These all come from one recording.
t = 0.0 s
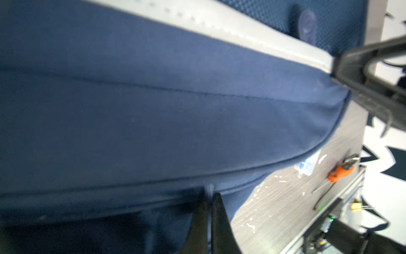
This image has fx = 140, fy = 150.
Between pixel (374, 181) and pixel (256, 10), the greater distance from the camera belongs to pixel (374, 181).
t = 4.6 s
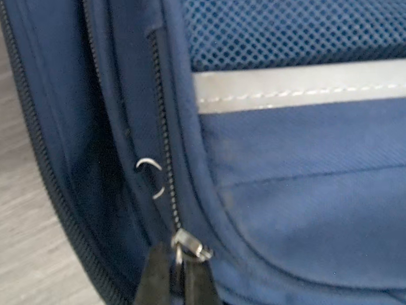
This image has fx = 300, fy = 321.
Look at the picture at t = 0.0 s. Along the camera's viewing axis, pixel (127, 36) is 45 millimetres out.
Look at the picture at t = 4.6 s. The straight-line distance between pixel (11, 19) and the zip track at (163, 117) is 81 millimetres.
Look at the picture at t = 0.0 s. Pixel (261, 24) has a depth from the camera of 63 millimetres.
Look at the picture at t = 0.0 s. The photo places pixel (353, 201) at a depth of 503 millimetres.
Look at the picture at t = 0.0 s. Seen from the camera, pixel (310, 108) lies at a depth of 98 millimetres.
